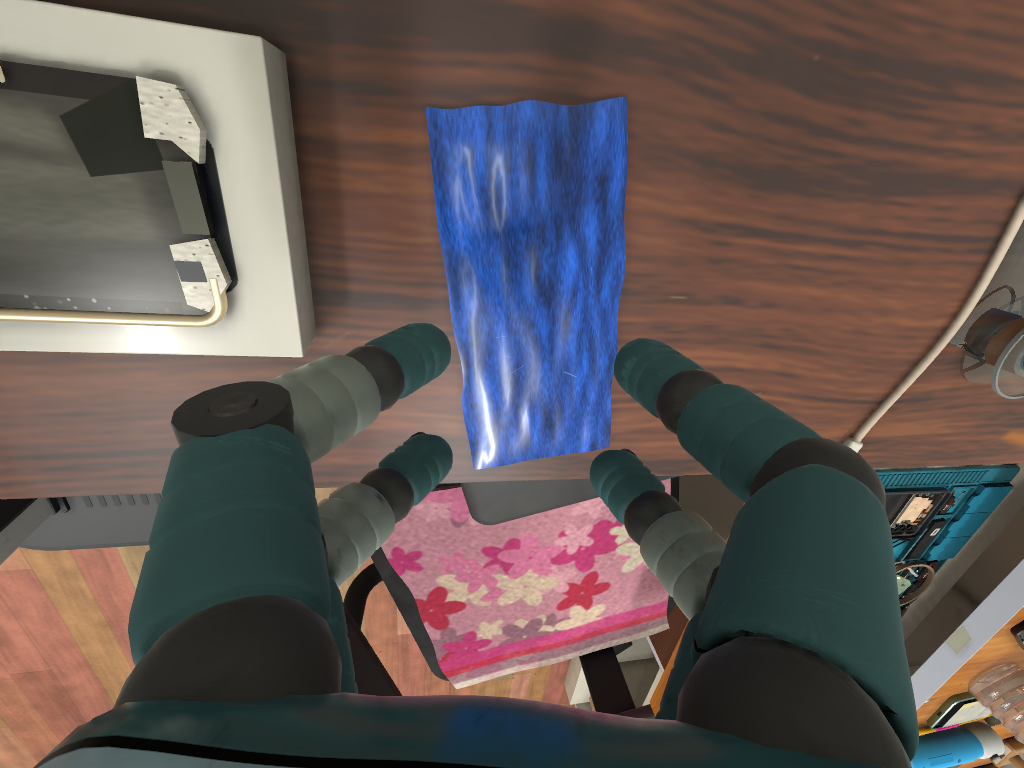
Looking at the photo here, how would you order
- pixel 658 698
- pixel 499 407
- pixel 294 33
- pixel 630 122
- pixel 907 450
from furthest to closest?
pixel 658 698
pixel 907 450
pixel 499 407
pixel 630 122
pixel 294 33

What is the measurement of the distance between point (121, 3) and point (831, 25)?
0.805 ft

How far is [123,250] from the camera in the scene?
138 mm

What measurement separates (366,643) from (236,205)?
0.593 metres

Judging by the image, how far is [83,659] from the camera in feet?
4.230

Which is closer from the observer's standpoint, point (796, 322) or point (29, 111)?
point (29, 111)

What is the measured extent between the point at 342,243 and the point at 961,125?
0.278 meters

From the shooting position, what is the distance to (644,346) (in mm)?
109

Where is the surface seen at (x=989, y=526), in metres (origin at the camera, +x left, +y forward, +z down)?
(-0.621, 0.560, 0.185)

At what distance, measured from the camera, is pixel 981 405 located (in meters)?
0.290

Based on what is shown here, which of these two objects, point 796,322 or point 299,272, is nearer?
point 299,272

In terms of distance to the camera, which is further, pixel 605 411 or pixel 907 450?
pixel 907 450

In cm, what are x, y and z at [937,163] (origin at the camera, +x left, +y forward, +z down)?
(-19.9, 20.1, -10.3)

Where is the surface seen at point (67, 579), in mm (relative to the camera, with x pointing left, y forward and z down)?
(1178, 1141, 518)

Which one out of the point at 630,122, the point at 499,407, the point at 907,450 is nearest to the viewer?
the point at 630,122

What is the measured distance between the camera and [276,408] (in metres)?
0.073

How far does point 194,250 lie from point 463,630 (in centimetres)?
75.7

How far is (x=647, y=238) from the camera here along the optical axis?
0.636 ft

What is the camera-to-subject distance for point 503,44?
0.496ft

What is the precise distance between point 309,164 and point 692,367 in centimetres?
15.1

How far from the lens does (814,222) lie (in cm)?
20.5

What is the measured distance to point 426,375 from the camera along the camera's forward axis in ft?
0.357

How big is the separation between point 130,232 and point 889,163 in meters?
0.304
